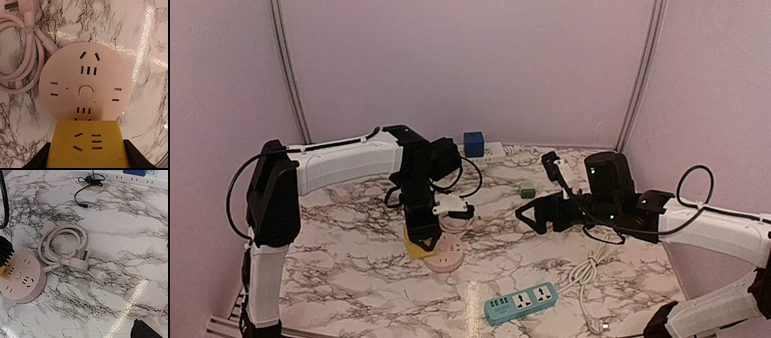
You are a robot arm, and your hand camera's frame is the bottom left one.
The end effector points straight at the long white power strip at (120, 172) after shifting 15.8 centimetres to the right and 12.5 centimetres up.
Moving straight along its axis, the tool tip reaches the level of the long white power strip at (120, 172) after 35.9 centimetres.
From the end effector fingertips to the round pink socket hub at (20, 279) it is 22.2 centimetres.
